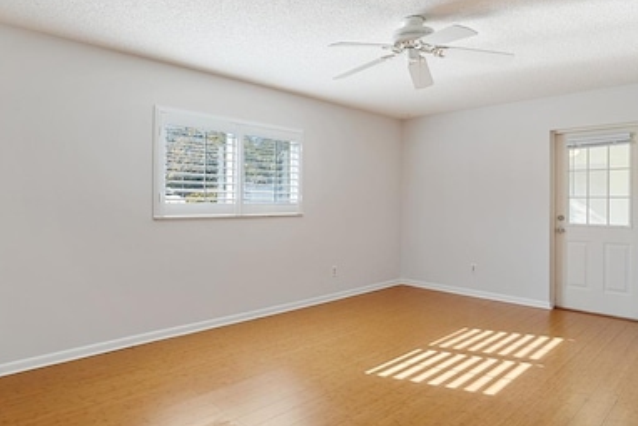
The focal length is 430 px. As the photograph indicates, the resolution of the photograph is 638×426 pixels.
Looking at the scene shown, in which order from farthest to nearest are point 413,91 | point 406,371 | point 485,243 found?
point 485,243 → point 413,91 → point 406,371

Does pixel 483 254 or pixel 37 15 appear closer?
pixel 37 15

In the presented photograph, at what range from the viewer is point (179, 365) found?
3343 millimetres

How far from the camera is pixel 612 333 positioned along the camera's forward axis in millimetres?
4461

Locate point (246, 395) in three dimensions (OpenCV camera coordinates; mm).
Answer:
(-492, 1203, 2874)

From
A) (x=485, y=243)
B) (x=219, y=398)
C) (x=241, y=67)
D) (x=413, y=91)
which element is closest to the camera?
(x=219, y=398)

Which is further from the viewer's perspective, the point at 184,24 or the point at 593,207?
the point at 593,207

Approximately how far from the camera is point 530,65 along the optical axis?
162 inches

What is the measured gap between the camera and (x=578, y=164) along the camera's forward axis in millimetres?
5331

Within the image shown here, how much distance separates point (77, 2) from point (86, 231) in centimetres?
173

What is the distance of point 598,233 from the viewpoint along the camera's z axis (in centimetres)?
517

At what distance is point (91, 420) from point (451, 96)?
4.82m

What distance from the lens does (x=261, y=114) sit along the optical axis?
4745 mm

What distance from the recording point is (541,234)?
215 inches

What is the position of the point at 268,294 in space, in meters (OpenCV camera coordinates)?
(-0.59, 0.92, 4.87)

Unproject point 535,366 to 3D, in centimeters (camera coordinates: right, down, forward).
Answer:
(168, 120, 354)

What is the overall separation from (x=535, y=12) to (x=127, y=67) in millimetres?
3196

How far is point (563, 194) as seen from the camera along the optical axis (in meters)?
5.43

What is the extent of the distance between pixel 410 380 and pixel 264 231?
89.4 inches

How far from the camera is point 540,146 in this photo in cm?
545

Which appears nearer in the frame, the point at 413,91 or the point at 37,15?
the point at 37,15

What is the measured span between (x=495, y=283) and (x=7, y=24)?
5888 millimetres

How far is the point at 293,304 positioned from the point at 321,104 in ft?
8.26
